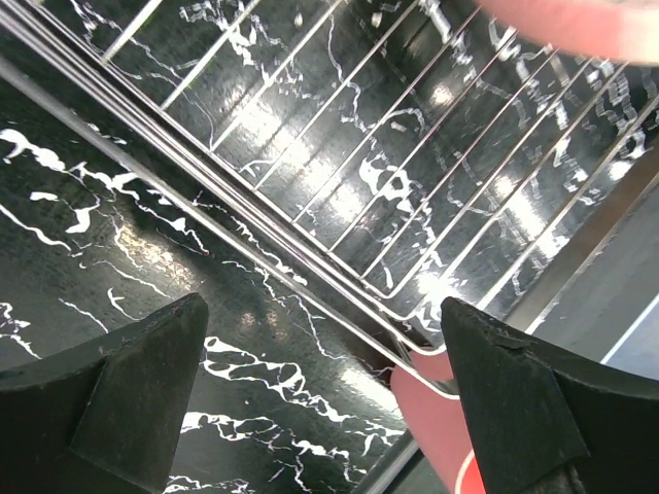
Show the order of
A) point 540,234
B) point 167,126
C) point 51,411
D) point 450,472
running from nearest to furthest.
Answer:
point 51,411 < point 167,126 < point 450,472 < point 540,234

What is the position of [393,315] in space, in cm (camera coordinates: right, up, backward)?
(4.9, -5.0, -31.3)

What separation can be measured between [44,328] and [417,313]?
25.1 cm

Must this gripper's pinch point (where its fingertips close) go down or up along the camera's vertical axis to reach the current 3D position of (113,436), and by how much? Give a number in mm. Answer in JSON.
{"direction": "down", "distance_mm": 20}

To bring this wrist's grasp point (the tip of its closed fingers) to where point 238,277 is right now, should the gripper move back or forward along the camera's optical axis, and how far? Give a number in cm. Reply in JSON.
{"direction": "forward", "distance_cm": 10.8}

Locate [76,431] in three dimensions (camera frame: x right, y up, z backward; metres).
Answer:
(-0.046, -0.033, -0.071)

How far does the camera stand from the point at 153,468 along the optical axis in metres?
0.104

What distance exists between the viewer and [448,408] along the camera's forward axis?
0.261 metres

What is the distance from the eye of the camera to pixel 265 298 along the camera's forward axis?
269 millimetres

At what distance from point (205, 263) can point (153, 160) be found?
0.067 metres

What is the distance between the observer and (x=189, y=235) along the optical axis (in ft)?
0.781

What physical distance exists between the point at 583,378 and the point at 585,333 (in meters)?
0.398

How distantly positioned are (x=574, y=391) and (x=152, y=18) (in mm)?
233

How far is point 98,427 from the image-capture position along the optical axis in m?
0.078

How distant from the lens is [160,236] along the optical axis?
0.761 ft

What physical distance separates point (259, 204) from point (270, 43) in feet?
0.299

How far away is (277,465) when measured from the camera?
1.038 feet

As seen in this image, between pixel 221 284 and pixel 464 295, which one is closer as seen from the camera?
pixel 221 284

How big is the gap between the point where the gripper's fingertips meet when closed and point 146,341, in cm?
6.7

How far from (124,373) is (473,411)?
3.74 inches

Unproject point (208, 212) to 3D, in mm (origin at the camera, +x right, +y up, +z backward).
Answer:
(-73, 23, -238)

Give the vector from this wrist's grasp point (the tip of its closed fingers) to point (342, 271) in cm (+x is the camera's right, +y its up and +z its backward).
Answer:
(1.0, 0.5, -13.5)

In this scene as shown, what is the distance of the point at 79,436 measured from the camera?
7.2 centimetres

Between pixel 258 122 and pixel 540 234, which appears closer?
pixel 258 122

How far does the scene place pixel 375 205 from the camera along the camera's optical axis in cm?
27.8

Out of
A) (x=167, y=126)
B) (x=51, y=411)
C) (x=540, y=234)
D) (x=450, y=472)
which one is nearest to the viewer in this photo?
(x=51, y=411)

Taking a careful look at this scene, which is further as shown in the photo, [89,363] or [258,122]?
[258,122]
